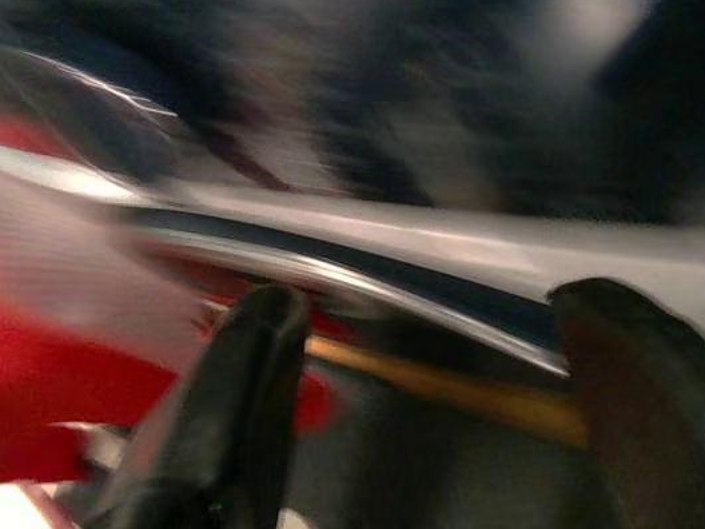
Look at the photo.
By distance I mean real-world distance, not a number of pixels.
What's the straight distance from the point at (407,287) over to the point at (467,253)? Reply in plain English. They're about 34 mm apart.
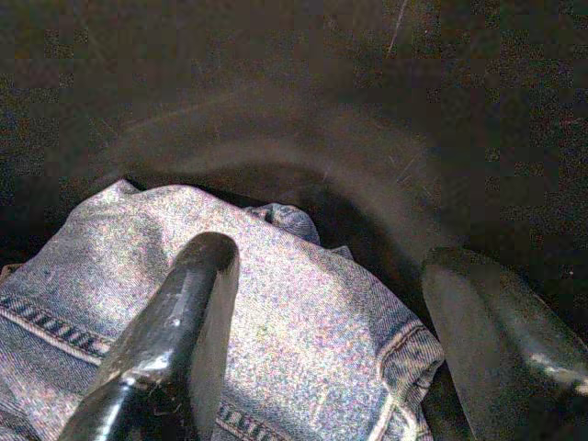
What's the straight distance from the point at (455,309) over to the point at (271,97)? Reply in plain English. They're about 96 mm apart.
